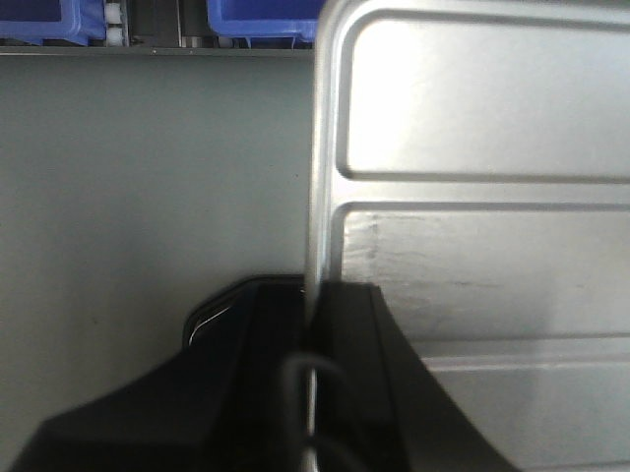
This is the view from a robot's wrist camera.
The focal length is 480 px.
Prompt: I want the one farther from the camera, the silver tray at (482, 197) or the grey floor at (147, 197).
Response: The grey floor.

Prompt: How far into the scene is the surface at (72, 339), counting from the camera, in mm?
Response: Around 959 millimeters.

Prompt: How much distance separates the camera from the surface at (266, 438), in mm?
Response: Around 69 millimeters.

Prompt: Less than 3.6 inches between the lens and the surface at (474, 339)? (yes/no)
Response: No.

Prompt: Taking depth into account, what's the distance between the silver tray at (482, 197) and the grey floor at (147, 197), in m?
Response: Around 0.873 meters.

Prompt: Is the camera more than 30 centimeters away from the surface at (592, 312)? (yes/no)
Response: No.

